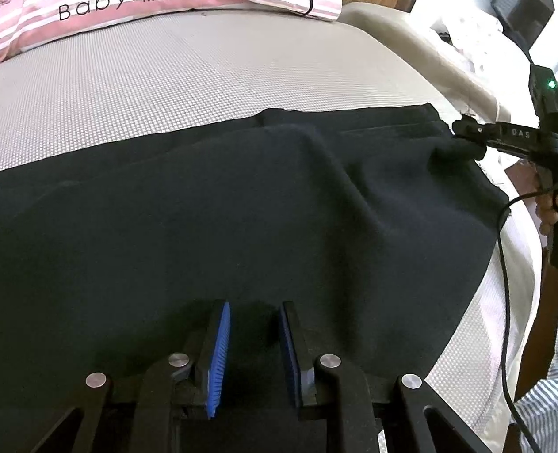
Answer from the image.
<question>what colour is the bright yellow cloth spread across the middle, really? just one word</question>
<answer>black</answer>
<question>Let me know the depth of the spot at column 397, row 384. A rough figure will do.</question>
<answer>66mm</answer>
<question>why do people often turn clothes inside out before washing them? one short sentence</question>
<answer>it helps protect the outside from fading and wear.</answer>
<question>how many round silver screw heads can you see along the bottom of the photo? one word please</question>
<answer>four</answer>
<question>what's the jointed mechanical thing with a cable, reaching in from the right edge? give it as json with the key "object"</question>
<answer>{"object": "robot gripper"}</answer>
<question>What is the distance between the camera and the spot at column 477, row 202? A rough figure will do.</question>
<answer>232mm</answer>
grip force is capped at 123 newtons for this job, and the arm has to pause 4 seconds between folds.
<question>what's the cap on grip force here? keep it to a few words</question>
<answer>123 newtons</answer>
